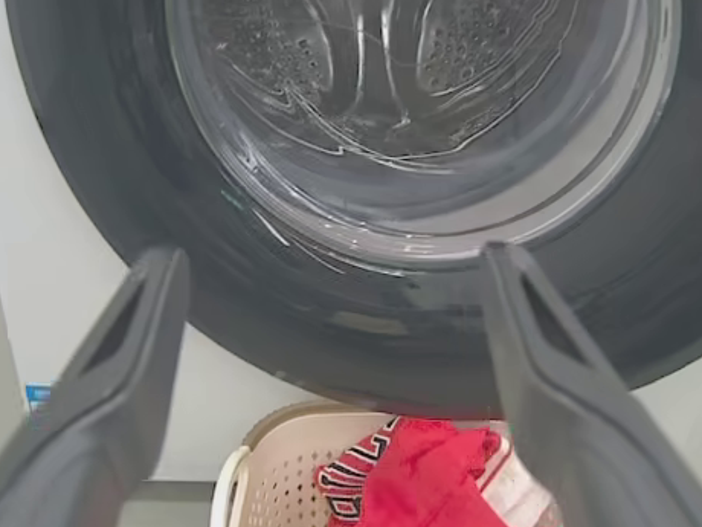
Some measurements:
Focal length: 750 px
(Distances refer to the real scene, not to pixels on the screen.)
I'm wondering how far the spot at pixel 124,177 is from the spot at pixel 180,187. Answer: 0.032 meters
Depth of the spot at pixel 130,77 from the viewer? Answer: 0.388 meters
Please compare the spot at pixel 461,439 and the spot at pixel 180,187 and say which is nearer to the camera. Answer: The spot at pixel 180,187
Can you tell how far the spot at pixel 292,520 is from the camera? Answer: 0.553 meters
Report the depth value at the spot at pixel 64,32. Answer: 0.367 meters
